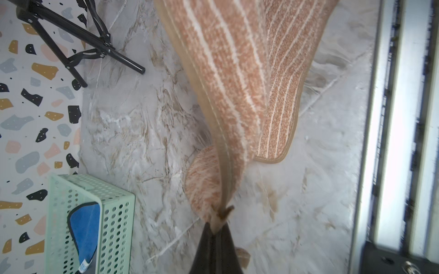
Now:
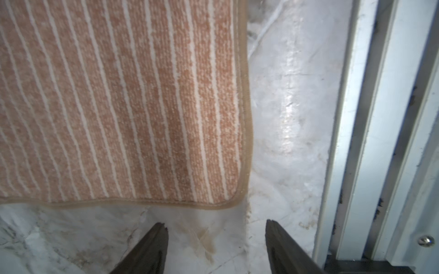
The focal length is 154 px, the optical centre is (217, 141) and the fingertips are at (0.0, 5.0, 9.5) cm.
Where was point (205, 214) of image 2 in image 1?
[277, 180]
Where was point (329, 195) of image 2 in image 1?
[364, 182]
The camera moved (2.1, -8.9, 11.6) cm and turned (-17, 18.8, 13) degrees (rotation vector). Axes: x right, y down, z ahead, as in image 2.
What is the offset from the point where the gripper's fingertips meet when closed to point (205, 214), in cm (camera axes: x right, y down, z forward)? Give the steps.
Match in image 1: (277, 180)
Lens distortion: small
Corrected for the turn = (277, 180) rotated by (17, -18.8, -13) degrees = (225, 125)
Parallax in y = 125 - 214 = -89 px
Pixels from centre = 125 - 141 = -16 px
Depth = (focal length * move down - pixels from centre * move ahead) / parallax = (154 * (-8.9) - (-16) * 11.6) / (-89) = (-1370.6 - (-185.6)) / (-89) = -1185 / (-89) = 13.3 cm
Right of the camera ~ -1.0 cm
Down from the camera ~ 5.9 cm
From the fingertips = (right, down, depth) - fingertips = (-1.0, 5.9, 13.3) - (0.0, 5.0, 9.5) = (-1.0, 0.9, 3.8) cm
Would the fingertips close on that exact spot? no
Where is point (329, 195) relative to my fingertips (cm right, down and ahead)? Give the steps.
Match in image 1: (364, 182)
Lens distortion: small
Corrected for the turn = (364, 182) rotated by (17, -18.8, -13) degrees = (288, 110)
Parallax in y = 110 - 195 = -85 px
Pixels from centre = 110 - 141 = -31 px
Depth = (focal length * move down - pixels from centre * move ahead) / parallax = (154 * (-8.9) - (-31) * 11.6) / (-85) = (-1370.6 - (-359.6)) / (-85) = -1011 / (-85) = 11.9 cm
Right of the camera ~ 8.7 cm
Down from the camera ~ 3.9 cm
From the fingertips = (right, down, depth) - fingertips = (8.7, 3.9, 11.9) - (0.0, 5.0, 9.5) = (8.7, -1.1, 2.4) cm
Would the fingertips close on that exact spot? no
